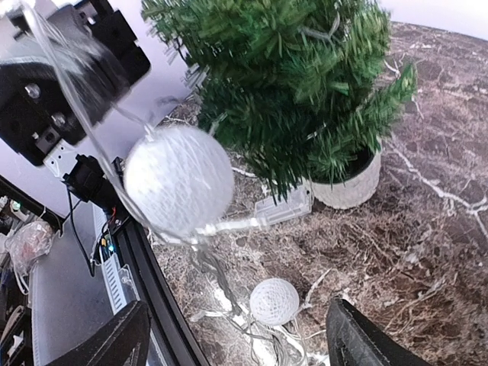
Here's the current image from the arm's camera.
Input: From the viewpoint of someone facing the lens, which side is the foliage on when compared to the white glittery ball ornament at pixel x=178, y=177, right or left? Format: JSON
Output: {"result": "left"}
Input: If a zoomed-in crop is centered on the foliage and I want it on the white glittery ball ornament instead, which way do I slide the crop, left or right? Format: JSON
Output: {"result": "left"}
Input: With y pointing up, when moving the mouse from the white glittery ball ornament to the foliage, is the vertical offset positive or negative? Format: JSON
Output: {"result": "positive"}
